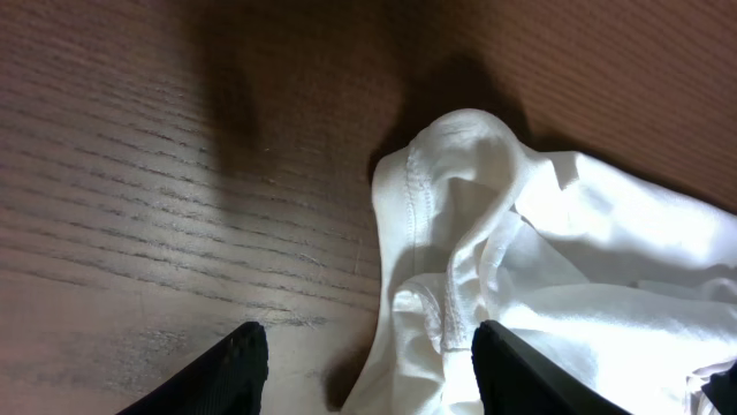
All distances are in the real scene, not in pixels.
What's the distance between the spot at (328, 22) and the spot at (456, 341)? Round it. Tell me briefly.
approx 12 cm

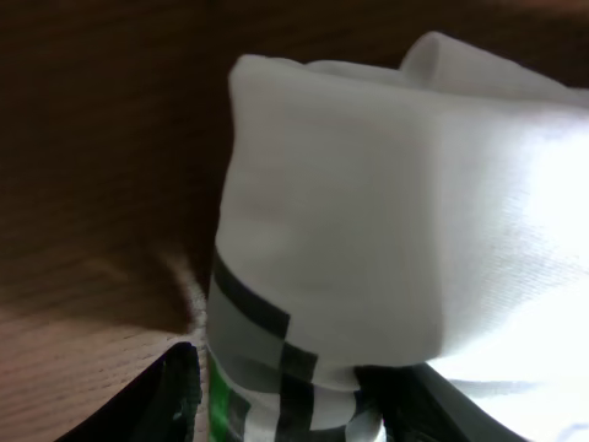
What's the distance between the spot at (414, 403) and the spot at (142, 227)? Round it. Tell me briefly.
approx 7 cm

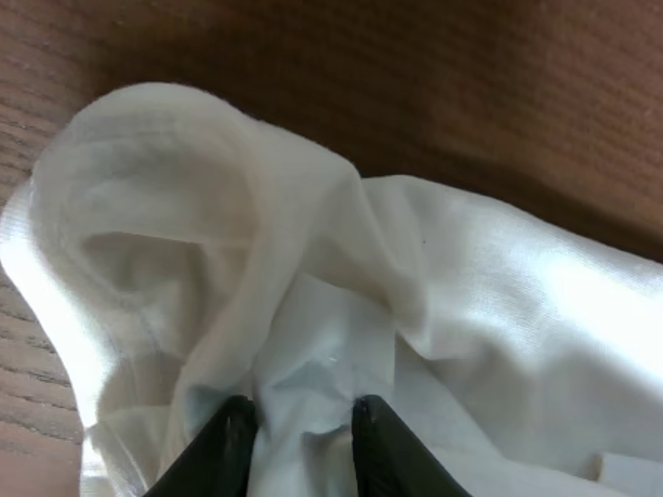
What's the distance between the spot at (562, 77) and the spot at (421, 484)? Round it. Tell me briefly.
approx 9 cm

